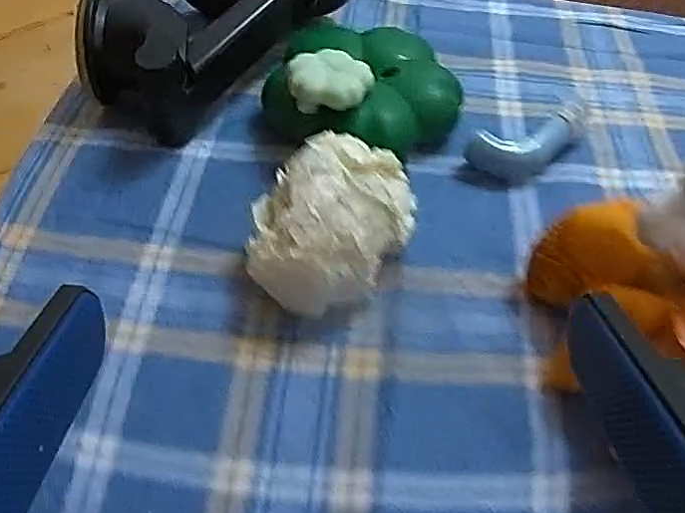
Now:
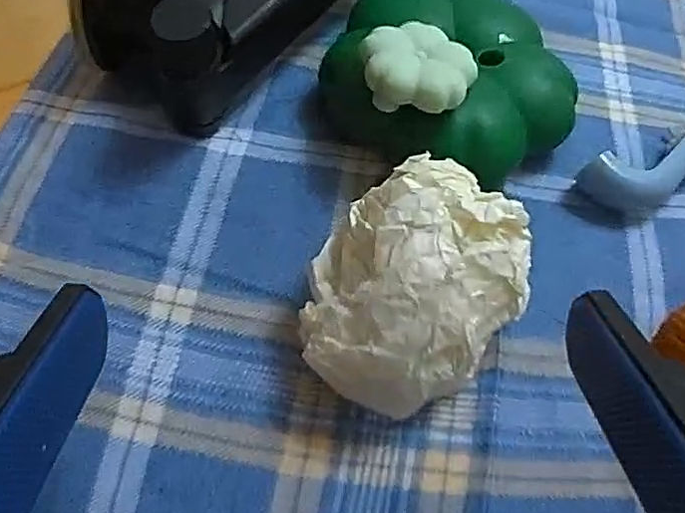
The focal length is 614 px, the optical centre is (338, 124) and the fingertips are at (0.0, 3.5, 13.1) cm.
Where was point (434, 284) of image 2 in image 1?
[330, 207]
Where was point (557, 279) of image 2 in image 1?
[451, 228]
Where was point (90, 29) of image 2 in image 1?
[91, 73]
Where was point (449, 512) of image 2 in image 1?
[367, 394]
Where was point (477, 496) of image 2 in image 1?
[389, 382]
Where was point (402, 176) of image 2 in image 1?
[309, 143]
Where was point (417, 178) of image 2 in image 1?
[319, 143]
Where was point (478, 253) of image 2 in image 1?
[360, 185]
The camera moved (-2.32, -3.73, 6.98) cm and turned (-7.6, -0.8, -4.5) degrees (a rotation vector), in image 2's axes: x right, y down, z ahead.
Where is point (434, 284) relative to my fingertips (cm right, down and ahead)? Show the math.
Same point in image 1: (330, 207)
Lens distortion: small
With the camera's turn undone = (330, 207) rotated by (7.6, 0.8, 4.5) degrees = (335, 125)
Disparity in y = 125 - 284 = -159 px
Pixels from centre = 125 - 124 = 1 px
Depth = (focal length × move down - pixels from centre × move ahead) / disparity = (614 × (-3.73) - 1 × 6.98) / (-159) = (-2290.22 - 6.98) / (-159) = -2297.2 / (-159) = 14.4 cm
Right of the camera = (x - centre x) × depth / focal length = (434 - 338) × 14.4 / 614 = 2.3 cm
Down from the camera = (y - centre y) × depth / focal length = (284 - 124) × 14.4 / 614 = 3.8 cm
Offset = (right, down, depth) - fingertips = (2.3, 3.8, 14.4) - (0.0, 3.5, 13.1) = (2.3, 0.3, 1.3) cm
Between the fingers? maybe
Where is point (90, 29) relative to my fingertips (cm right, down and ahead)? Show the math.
Same point in image 1: (91, 73)
Lens distortion: significant, but it mostly cancels in the depth
With the camera's turn undone = (91, 73) rotated by (7.6, 0.8, 4.5) degrees = (104, -29)
Disparity in y = -29 - 29 = -58 px
Pixels from centre = -29 - 124 = -153 px
Depth = (focal length × move down - pixels from centre × move ahead) / disparity = (614 × (-3.73) - (-153) × 6.98) / (-58) = (-2290.22 - (-1067.94)) / (-58) = -1222.28 / (-58) = 21.1 cm
Right of the camera ≈ -9.1 cm
Down from the camera ≈ -3.5 cm
Offset = (right, down, depth) - fingertips = (-9.1, -3.5, 21.1) - (0.0, 3.5, 13.1) = (-9.1, -7.0, 8.0) cm
Between the fingers? no
